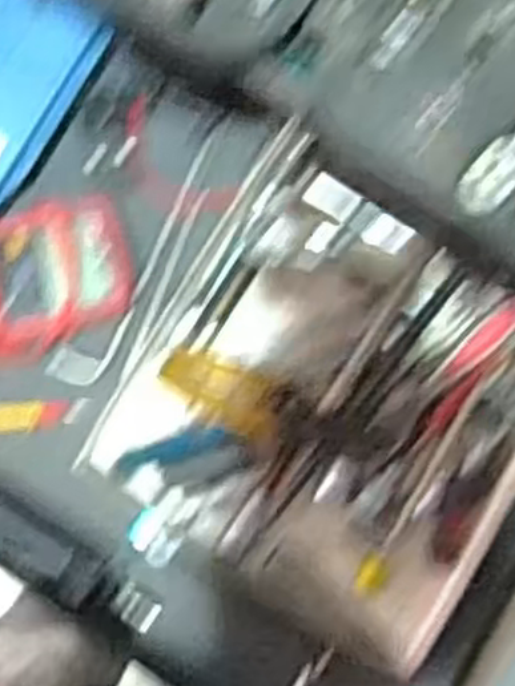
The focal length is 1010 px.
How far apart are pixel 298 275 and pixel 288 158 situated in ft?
0.279

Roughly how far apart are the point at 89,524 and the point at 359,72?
358 millimetres

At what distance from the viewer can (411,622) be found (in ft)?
2.285

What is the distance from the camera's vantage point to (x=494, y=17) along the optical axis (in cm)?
51.5

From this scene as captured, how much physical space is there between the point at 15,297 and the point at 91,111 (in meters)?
0.159

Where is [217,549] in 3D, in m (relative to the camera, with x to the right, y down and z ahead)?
(-0.028, 0.138, 0.699)

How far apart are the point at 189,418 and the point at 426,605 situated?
198 millimetres

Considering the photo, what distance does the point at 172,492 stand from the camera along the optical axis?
70.1 cm

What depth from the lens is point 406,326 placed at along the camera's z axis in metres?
0.727

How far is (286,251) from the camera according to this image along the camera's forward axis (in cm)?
73.2

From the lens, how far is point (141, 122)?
741mm

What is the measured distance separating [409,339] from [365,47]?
0.269 meters

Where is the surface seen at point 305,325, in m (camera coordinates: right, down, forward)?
(0.033, -0.014, 0.729)

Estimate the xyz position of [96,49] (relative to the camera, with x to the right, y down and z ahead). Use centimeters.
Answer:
(-11.5, -21.0, 70.3)

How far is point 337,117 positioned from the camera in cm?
50.5

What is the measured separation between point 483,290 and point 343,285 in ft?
0.322

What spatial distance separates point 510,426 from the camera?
71.7 centimetres

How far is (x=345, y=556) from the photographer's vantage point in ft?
2.295
